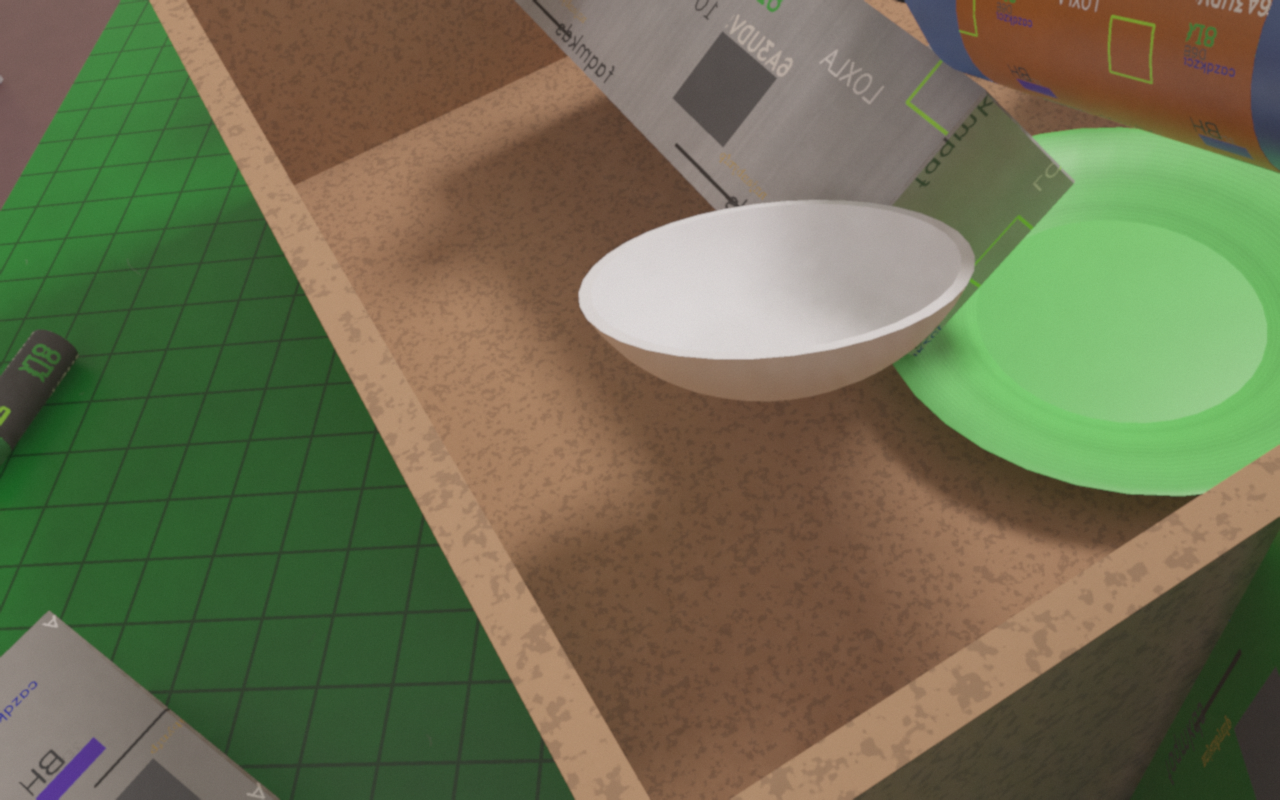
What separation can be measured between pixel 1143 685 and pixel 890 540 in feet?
0.56

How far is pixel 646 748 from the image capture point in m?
0.31

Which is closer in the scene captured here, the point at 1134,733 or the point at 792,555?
the point at 1134,733

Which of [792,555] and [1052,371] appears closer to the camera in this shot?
[792,555]

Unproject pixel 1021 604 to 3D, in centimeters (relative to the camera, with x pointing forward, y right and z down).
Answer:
(31.7, 10.9, 5.8)

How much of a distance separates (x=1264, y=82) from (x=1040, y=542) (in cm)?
16.5

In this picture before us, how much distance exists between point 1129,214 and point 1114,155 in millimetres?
24

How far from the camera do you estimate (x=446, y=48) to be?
0.48 m

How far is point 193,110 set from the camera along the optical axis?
21.44 inches

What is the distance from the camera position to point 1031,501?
0.34 metres

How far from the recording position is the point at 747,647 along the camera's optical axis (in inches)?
12.67

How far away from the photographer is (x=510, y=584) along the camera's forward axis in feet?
0.50

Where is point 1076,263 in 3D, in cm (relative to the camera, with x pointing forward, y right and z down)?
(38.6, 15.2, -4.7)

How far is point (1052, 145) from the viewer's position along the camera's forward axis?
1.334ft

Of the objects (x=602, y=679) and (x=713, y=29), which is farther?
(x=713, y=29)

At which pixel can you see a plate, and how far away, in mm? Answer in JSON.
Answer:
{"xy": [1125, 323], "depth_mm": 367}

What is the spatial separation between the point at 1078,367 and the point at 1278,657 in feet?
0.77

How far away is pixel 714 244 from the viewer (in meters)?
0.31
